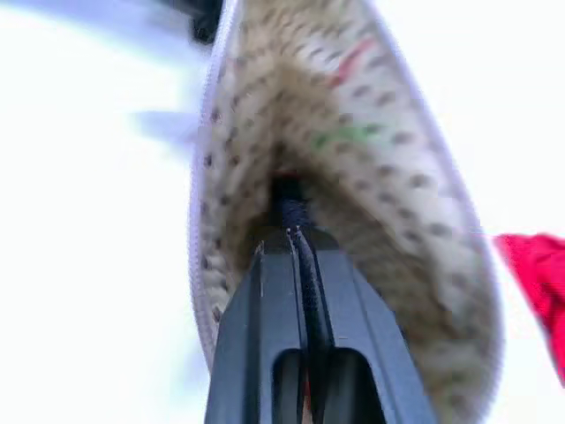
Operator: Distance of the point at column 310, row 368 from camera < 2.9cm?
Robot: No
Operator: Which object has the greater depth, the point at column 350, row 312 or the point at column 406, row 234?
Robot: point at column 406, row 234
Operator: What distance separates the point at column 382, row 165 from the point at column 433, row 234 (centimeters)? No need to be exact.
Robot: 3
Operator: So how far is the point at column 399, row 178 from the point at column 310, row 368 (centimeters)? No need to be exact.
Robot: 6
